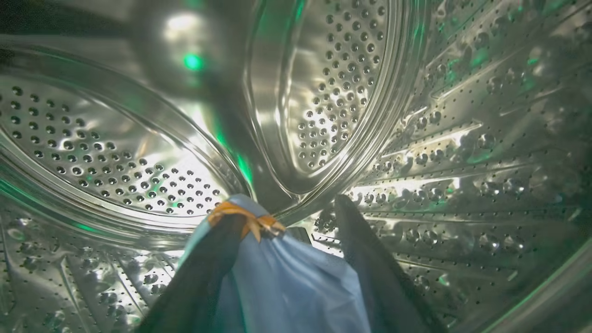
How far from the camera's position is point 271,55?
0.747 ft

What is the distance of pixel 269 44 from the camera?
0.220 meters

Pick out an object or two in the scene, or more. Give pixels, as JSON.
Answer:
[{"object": "light-blue garment", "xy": [287, 286]}, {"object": "washing machine", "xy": [342, 92]}]
